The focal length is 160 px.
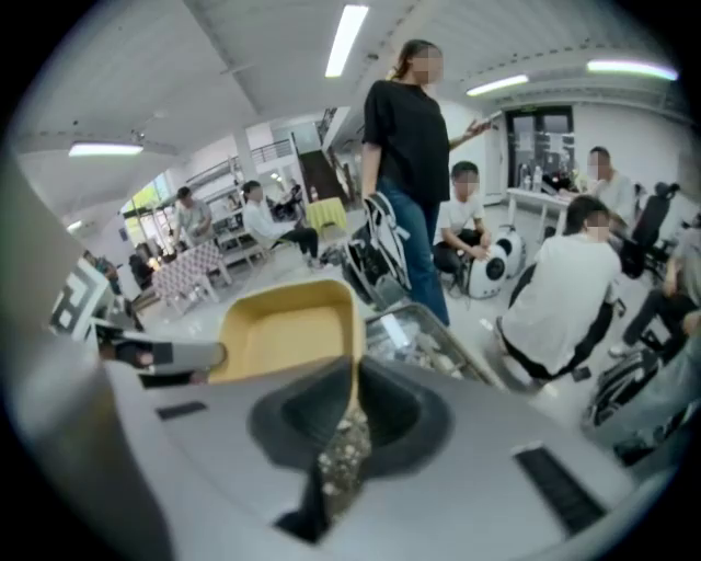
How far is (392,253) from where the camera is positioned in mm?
679

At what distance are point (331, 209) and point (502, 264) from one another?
2.534m

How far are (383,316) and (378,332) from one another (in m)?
0.044

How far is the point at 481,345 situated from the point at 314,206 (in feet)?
9.359

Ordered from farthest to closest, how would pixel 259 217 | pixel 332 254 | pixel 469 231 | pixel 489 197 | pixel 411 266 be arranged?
pixel 489 197 → pixel 332 254 → pixel 259 217 → pixel 469 231 → pixel 411 266

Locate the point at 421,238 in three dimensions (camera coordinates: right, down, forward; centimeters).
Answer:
(29.6, -16.8, 70.6)

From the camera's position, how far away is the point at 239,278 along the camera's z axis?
2372mm

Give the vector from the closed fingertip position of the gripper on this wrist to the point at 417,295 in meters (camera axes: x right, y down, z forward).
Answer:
(0.326, 0.050, 0.704)

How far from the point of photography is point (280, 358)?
0.532 ft

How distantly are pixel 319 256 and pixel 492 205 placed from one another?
4544mm

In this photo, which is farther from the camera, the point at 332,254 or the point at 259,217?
the point at 332,254

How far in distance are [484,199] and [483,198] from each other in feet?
0.237

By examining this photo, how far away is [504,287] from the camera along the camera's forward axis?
1.150m

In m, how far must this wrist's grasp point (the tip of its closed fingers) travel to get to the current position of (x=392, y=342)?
0.223

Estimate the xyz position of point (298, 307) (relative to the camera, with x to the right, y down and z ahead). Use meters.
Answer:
(-0.066, 0.037, 0.180)

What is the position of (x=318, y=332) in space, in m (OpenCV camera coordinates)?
(-0.039, 0.059, 0.161)

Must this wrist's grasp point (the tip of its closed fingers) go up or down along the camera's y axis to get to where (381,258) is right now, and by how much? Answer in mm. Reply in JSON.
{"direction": "up", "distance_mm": 129}

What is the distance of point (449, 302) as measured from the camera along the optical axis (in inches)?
47.28

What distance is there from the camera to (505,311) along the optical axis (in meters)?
0.966

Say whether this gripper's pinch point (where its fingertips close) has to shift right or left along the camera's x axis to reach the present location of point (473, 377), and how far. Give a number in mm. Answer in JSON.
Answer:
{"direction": "right", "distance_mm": 196}

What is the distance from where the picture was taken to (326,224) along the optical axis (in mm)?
2787

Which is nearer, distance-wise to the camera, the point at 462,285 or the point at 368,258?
the point at 368,258

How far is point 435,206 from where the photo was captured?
2.465 ft

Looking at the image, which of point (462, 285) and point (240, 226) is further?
point (240, 226)

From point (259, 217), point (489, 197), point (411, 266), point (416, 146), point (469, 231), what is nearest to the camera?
point (416, 146)

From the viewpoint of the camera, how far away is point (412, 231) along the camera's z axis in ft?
2.264

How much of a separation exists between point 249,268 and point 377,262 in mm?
2767
